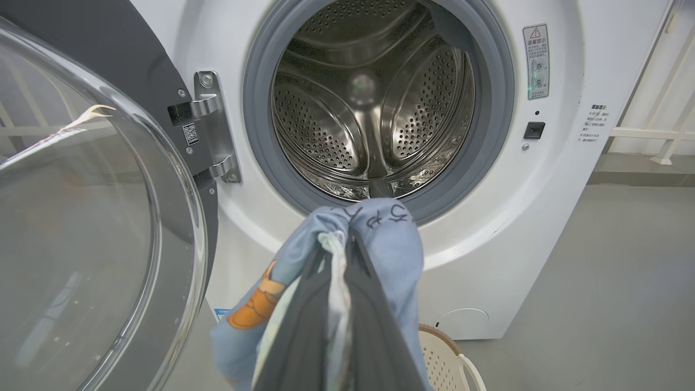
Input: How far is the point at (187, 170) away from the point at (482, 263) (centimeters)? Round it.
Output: around 41cm
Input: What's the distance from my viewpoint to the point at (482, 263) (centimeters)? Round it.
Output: around 41cm
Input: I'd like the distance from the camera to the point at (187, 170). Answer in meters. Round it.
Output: around 0.18m
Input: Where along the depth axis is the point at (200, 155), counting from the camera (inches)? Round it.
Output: around 11in
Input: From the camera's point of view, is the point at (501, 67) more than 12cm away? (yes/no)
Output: yes
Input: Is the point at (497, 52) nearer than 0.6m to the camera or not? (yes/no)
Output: yes
